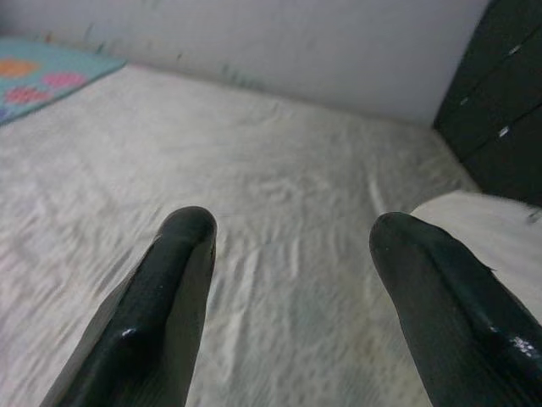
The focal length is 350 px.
[INFO] the spot at column 355, row 369 or the spot at column 141, row 103 farther away: spot at column 141, row 103
[INFO] lens-to-spot at column 377, row 228 distance (millimetres): 108
[INFO] the spot at column 30, row 130 z distance from camera (millimetres): 833
[INFO] the spot at column 461, row 201 distance from lens (millimetres): 646
[INFO] depth at the spot at column 244, row 215 (millimetres): 702
[INFO] distance the spot at column 141, row 103 to the spot at column 244, row 215 (millimetres): 608
